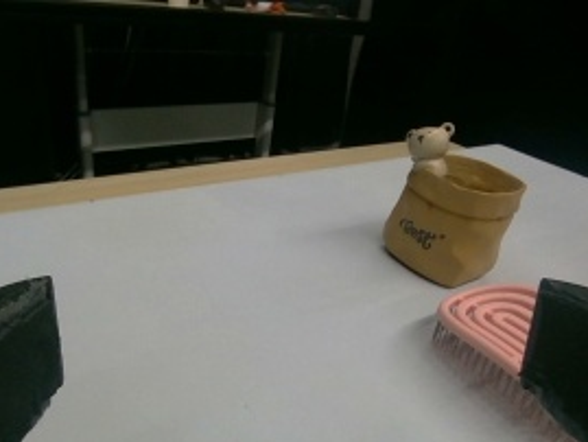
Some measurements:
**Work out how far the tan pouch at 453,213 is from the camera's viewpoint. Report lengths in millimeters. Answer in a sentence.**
The tan pouch at 453,213 appears at a camera distance of 323 mm.

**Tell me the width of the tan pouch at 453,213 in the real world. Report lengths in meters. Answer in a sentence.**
In reality, the tan pouch at 453,213 is 0.074 m wide.

